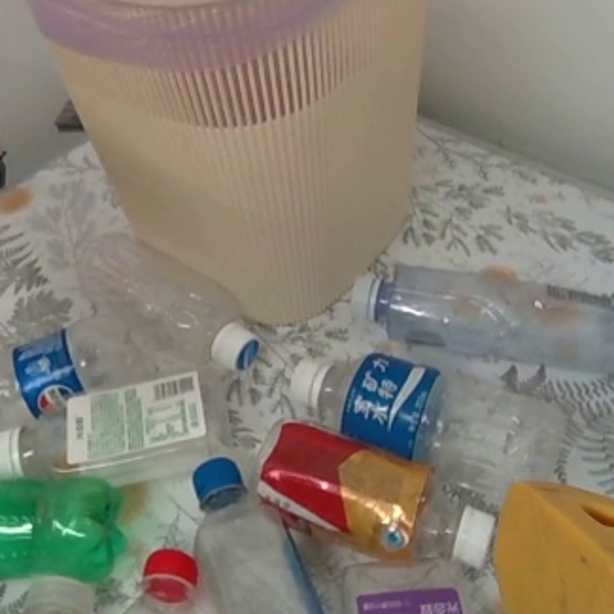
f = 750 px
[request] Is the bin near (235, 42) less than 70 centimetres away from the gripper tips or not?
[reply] yes
